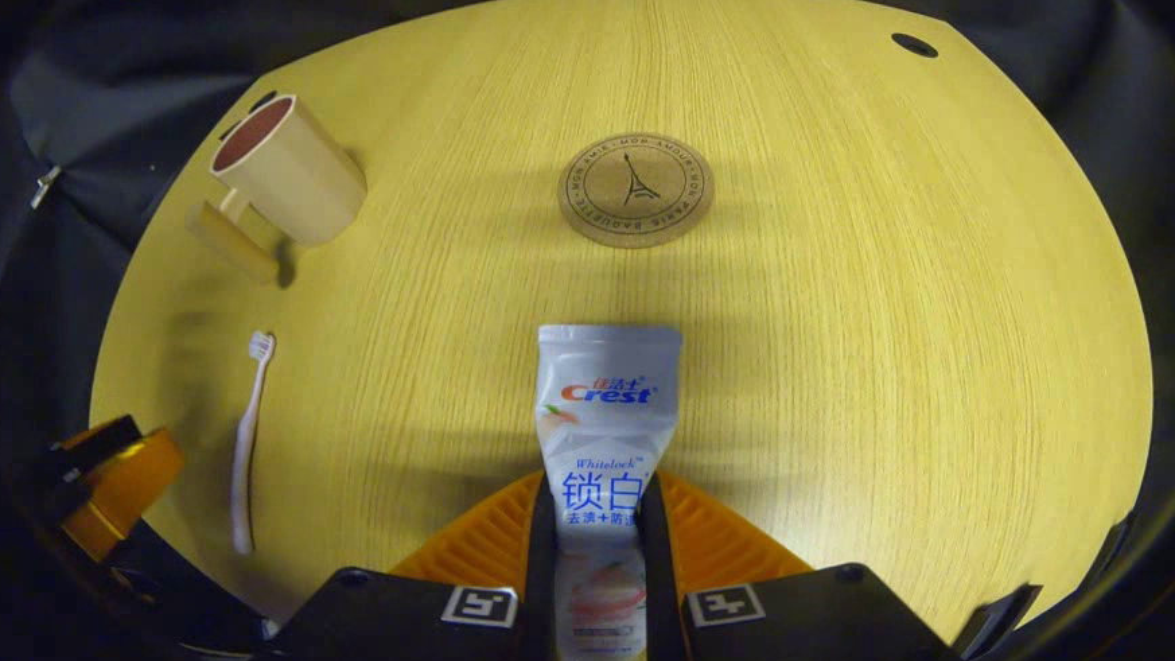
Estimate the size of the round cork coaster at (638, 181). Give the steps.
Physical size ≈ 9.4 cm
Edges: (559, 191), (712, 191)
Apparent size = 712 - 559 = 153 px
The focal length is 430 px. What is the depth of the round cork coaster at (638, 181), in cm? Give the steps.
Depth = focal length * physical size / apparent size = 430 * 9.4 / 153 = 26.4 cm
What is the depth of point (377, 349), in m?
0.230
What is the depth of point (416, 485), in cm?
19.0
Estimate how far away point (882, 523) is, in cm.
14.6
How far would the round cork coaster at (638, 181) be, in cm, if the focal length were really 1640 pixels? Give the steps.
Depth = focal length * physical size / apparent size = 1640 * 9.4 / 153 = 100.8 cm
